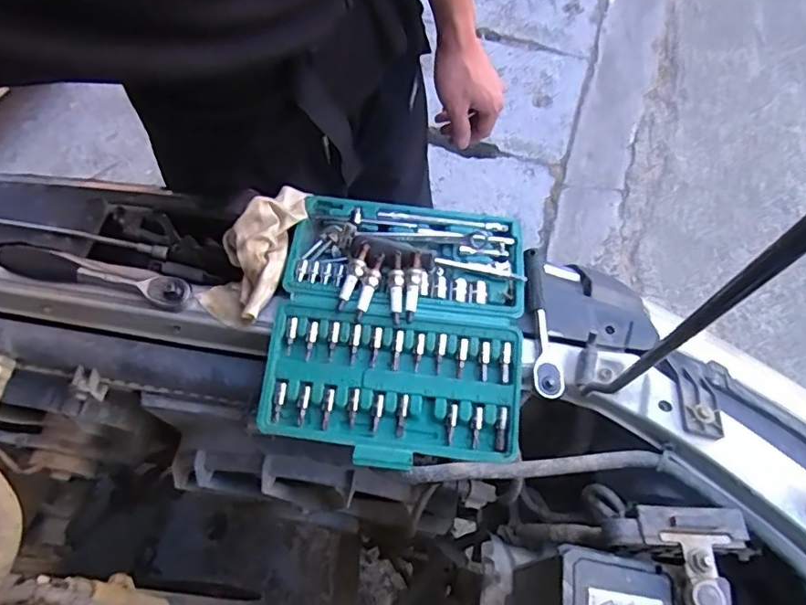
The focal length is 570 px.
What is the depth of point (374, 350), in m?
0.522
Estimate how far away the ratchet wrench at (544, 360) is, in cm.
54.7
